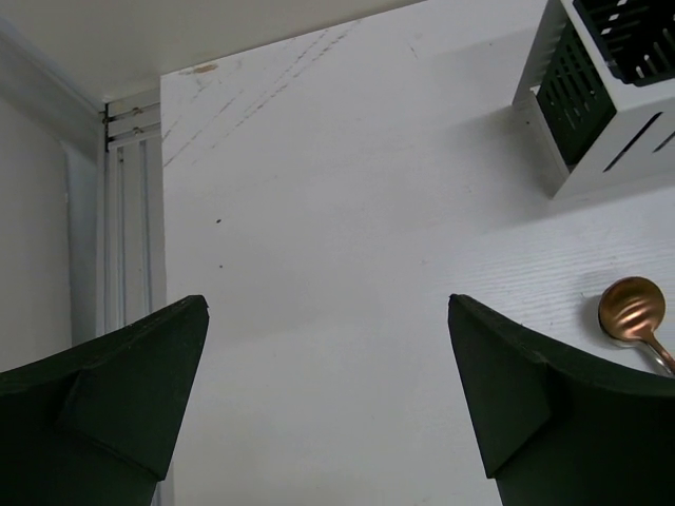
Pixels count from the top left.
**In this picture, how far from the camera is the white-sided holder @ 601,170? Answer in a sentence.**
The camera is separated from the white-sided holder @ 601,170 by 32.2 cm.

**Can you tell if the copper spoon @ 631,310 is more than 70 cm away from the camera?**
no

**Is the white tabletop @ 316,211 more distant from the camera than 50 cm?**
no

**Is it the surface at 206,112 or the surface at 191,333 that's farther from the camera? Answer in a sentence.**
Of the surface at 206,112 and the surface at 191,333, the more distant from the viewpoint is the surface at 206,112.

**What is the distance between the camera and the surface at 204,20? Answer in a sentence.**
The z-distance from the camera to the surface at 204,20 is 43.4 cm.

**farther from camera: the surface at 25,424 or the surface at 539,157? Answer in a sentence.**
Between the surface at 539,157 and the surface at 25,424, the one that lies farther from the camera is the surface at 539,157.

